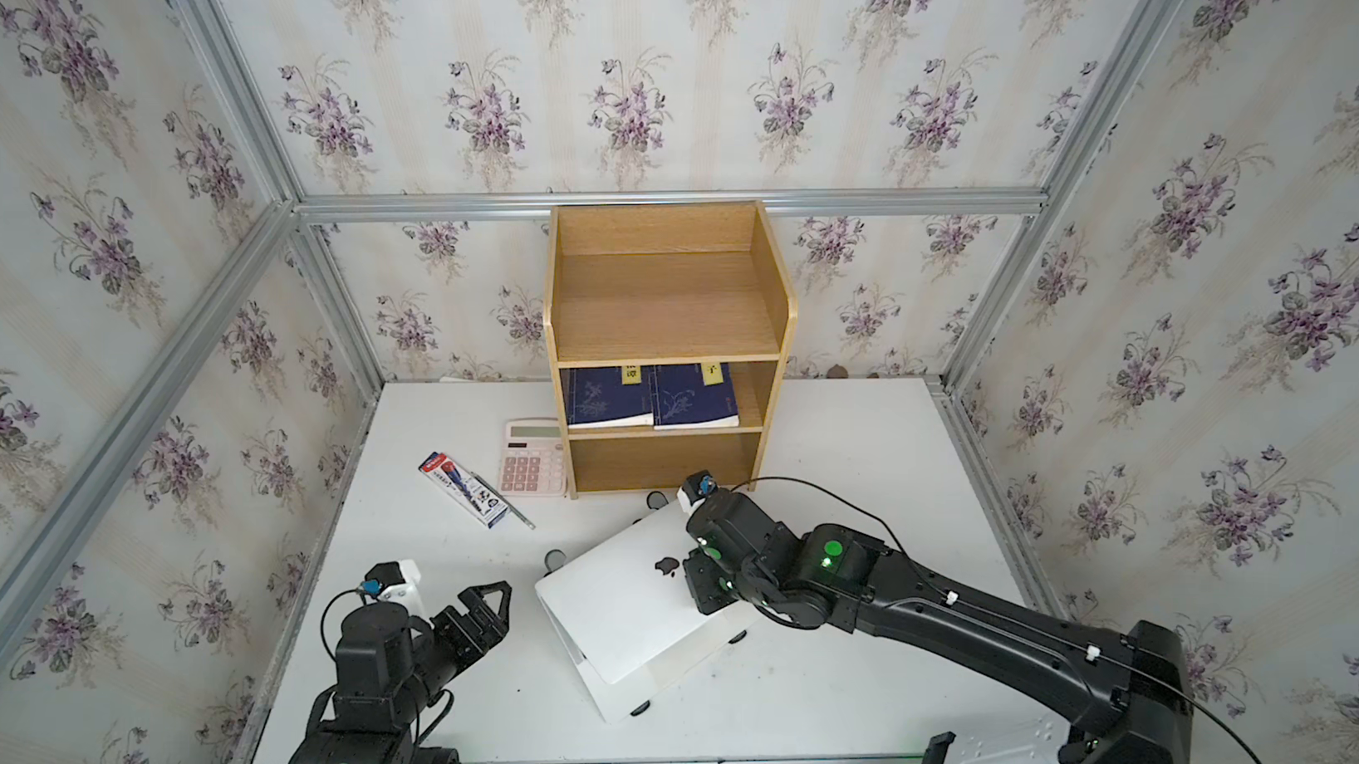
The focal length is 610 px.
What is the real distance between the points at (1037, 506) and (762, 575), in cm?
75.5
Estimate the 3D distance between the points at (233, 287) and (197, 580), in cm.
38.1
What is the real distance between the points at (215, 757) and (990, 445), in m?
1.355
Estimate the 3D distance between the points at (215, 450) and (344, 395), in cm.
37.6
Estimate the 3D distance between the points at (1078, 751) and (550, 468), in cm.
80.4
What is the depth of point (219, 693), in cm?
81.7
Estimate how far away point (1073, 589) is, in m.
0.962
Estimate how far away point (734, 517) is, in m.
0.547
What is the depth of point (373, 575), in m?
0.651
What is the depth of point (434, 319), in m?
1.168
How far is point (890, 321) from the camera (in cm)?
118.8
